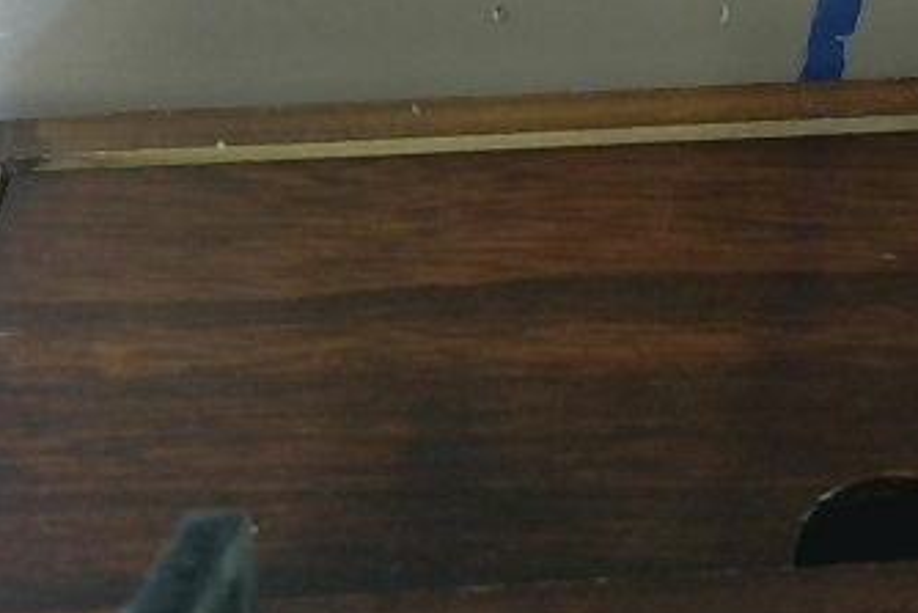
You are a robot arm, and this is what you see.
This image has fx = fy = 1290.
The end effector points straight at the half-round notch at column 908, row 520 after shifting 0.046 metres right and 0.021 metres down.
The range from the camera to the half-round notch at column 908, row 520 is 0.206 metres.
